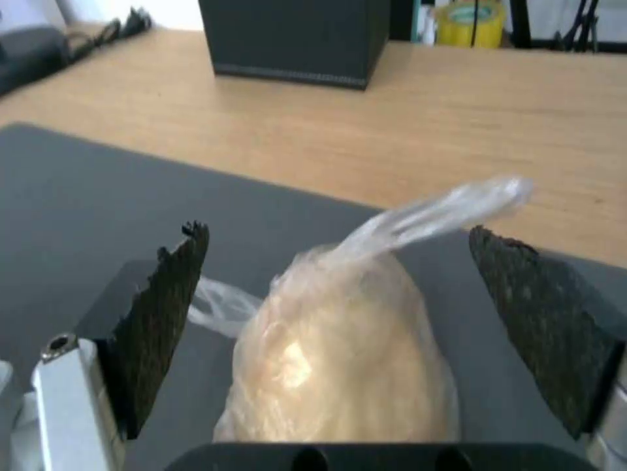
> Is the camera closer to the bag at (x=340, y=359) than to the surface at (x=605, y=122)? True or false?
True
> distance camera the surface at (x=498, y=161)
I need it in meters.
0.257 meters
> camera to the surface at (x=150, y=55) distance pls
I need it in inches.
18.8 inches
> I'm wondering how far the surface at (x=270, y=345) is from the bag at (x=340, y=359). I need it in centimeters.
2.7 centimeters
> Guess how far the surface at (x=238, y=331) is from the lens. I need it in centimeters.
19.2 centimeters
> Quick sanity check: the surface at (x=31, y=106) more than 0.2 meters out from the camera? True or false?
True
